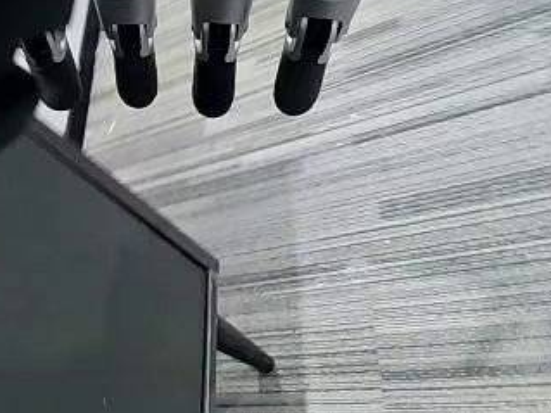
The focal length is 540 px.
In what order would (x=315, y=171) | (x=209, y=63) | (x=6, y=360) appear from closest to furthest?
(x=209, y=63)
(x=6, y=360)
(x=315, y=171)

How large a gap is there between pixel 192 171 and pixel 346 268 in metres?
0.334

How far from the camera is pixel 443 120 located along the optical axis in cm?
75.7

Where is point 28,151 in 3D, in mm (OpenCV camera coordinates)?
(-151, -35, 317)

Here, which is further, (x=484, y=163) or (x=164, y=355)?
(x=484, y=163)

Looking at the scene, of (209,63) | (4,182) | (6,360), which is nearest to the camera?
(209,63)

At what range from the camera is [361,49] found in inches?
34.46

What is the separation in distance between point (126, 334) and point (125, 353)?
14 mm

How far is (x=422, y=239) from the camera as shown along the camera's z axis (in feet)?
2.261

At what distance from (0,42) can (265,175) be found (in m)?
0.783

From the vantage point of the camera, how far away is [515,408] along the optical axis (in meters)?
0.570

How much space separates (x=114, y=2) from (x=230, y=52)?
0.041 metres

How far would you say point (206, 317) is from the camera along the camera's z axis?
47.9cm

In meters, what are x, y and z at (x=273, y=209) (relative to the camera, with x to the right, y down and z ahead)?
(-0.004, 0.005, 0.804)

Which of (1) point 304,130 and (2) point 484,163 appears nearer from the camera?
(2) point 484,163

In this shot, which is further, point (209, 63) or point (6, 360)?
point (6, 360)

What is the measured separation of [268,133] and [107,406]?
23.89 inches

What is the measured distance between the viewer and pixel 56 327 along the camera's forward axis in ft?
0.990

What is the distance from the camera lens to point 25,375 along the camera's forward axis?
0.889 ft

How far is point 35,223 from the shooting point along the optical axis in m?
0.307

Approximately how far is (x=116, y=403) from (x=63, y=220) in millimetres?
124

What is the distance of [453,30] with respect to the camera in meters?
0.819

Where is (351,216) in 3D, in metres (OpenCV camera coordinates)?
(0.096, 0.014, 0.745)
